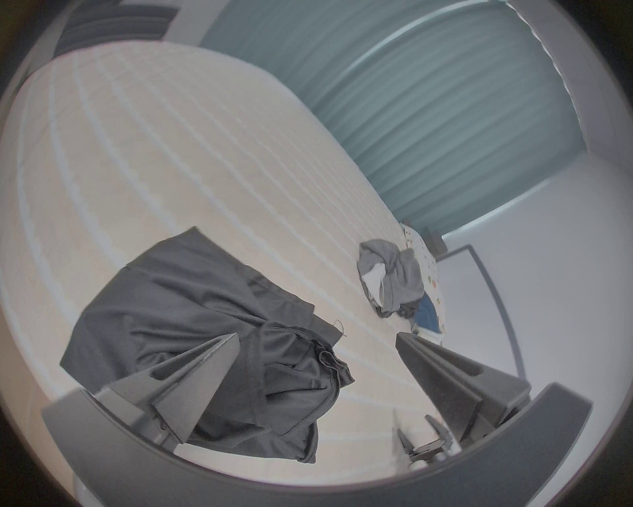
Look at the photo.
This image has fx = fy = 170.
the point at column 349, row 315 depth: 13.7 inches
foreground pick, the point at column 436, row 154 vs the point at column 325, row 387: the point at column 325, row 387
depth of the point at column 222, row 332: 6.0 inches
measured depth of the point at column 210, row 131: 10.5 inches
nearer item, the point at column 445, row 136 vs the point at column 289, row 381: the point at column 289, row 381
